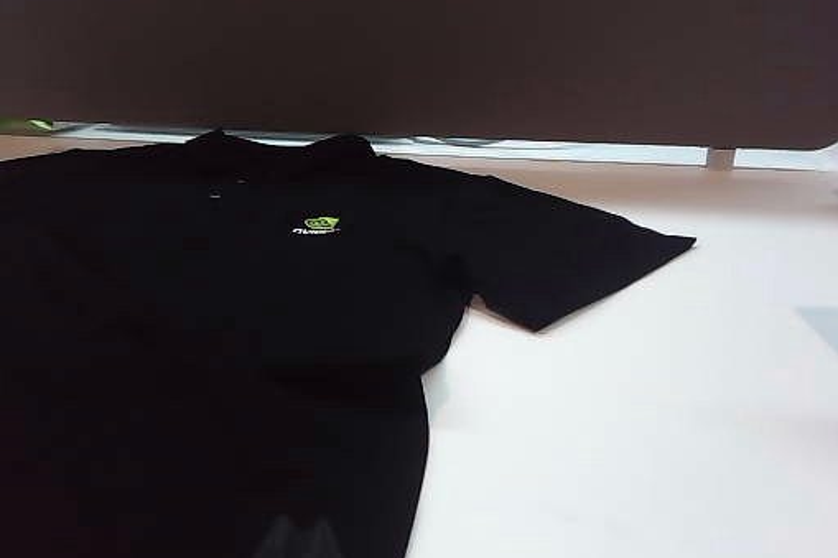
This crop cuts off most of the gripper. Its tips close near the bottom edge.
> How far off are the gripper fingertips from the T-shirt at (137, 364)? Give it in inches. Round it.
about 14 inches
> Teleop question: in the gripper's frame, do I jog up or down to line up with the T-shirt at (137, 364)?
down
